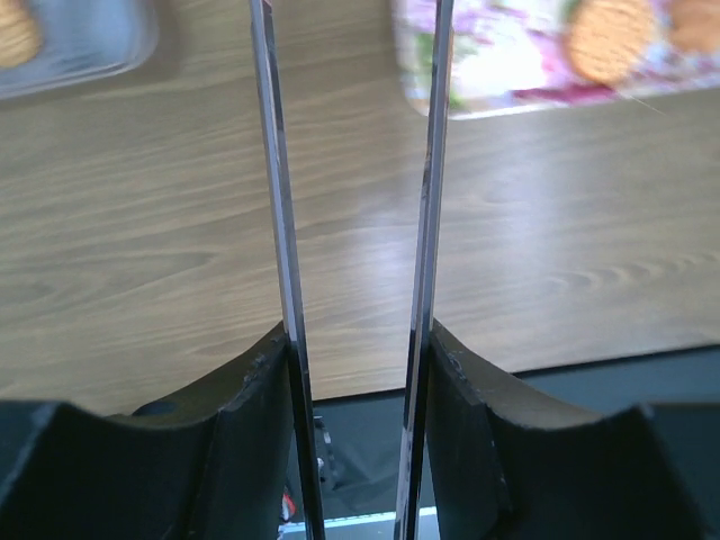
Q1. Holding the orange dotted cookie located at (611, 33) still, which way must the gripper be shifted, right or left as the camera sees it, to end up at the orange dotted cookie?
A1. Right

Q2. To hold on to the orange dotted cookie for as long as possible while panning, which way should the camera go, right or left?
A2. Right

